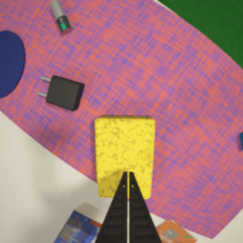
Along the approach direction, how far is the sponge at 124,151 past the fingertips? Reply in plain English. In the gripper's forward direction, the gap from the tips to the sponge at 124,151 measures 21 millimeters.
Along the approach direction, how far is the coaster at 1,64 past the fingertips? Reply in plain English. In the gripper's forward direction, the gap from the tips to the coaster at 1,64 measures 72 millimeters.
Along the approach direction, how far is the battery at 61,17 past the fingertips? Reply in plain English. In the gripper's forward direction, the gap from the tips to the battery at 61,17 measures 70 millimeters.
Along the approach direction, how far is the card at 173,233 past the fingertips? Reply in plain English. In the gripper's forward direction, the gap from the tips to the card at 173,233 measures 15 millimeters.
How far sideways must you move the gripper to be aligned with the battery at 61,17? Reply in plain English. The sideways correction needed to align the end effector with the battery at 61,17 is 80 millimeters left.
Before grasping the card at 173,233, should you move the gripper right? yes
